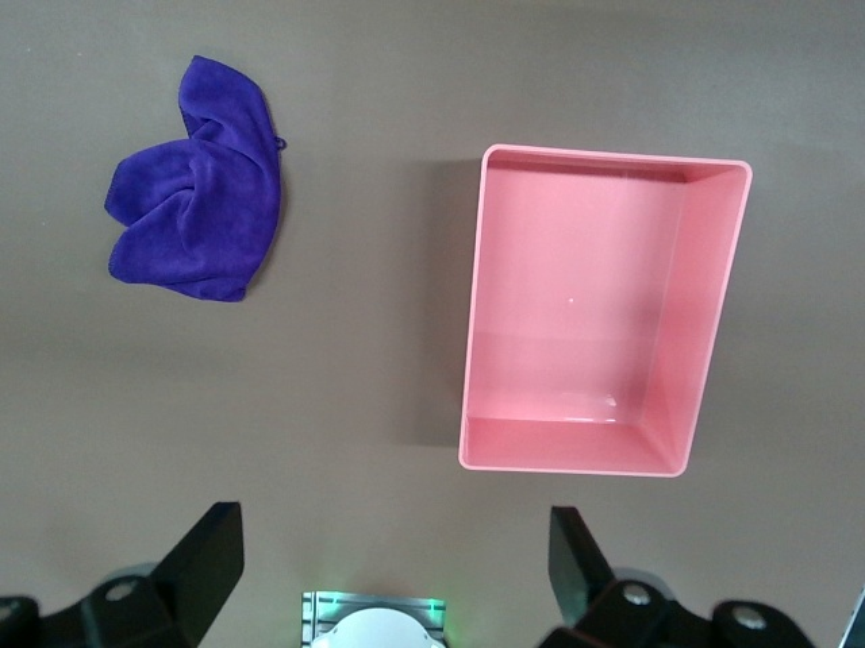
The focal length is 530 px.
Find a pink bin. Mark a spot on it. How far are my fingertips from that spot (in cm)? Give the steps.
Where the fingertips would meet: pixel (401, 516), depth ~ 16.4 cm
Pink bin: pixel (604, 250), depth ~ 57.5 cm
Forward = object depth - fingertip depth = 57.5 - 16.4 = 41.1 cm
Right of the fingertips ~ 19.7 cm
Down from the fingertips ~ -14.3 cm
Straight-line distance = sqrt(forward**2 + right**2 + down**2) = sqrt(41.1**2 + 19.7**2 + (-14.3)**2) = 47.8 cm
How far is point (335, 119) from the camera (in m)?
0.534
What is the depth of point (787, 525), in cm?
68.7
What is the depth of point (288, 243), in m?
0.572
